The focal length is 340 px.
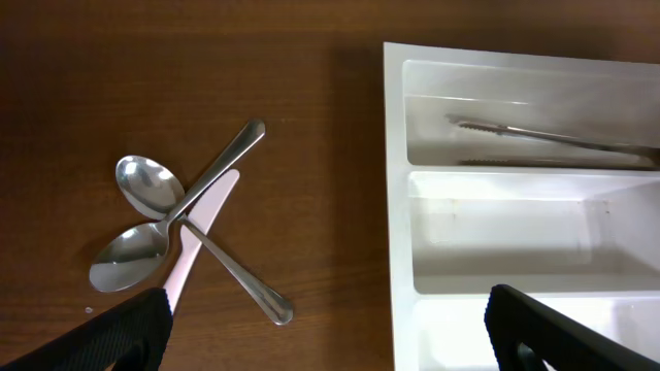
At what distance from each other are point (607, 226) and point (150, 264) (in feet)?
1.414

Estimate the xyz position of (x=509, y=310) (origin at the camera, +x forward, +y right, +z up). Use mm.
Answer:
(84, 45, -32)

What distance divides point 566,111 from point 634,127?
0.258ft

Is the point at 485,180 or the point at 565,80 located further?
the point at 565,80

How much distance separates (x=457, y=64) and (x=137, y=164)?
0.289 metres

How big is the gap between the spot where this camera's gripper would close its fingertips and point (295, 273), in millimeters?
203

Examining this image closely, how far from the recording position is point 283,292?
28.7cm

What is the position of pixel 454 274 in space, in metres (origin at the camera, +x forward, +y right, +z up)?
(0.306, 0.113, -0.081)

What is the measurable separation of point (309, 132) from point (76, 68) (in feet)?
0.744

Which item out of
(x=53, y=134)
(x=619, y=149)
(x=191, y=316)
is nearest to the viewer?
(x=191, y=316)

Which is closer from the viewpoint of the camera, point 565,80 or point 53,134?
point 53,134

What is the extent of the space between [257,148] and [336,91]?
9.8cm

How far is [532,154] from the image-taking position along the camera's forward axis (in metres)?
0.343

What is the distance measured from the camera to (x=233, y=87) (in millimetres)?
324

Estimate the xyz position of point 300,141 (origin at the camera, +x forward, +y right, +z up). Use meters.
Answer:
(0.319, -0.029, 0.043)

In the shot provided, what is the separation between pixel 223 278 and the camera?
0.932 feet

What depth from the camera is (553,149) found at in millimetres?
346

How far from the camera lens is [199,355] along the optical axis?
0.883 ft

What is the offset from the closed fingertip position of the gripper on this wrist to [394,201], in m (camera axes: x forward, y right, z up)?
(0.168, 0.051, 0.022)

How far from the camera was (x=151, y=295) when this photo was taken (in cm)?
8.7

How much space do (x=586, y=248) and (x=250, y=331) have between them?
32.8 centimetres

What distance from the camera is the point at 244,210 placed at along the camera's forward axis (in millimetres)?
299

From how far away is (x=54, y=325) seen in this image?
0.860 feet

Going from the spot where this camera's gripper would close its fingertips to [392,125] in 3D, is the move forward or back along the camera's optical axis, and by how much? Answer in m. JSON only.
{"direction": "forward", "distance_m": 0.179}

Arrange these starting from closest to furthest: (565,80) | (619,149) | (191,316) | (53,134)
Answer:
(191,316) < (53,134) < (565,80) < (619,149)

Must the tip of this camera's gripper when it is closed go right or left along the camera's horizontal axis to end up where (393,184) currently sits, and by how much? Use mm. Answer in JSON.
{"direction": "right", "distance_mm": 50}

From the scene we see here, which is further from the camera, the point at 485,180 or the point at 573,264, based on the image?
the point at 573,264
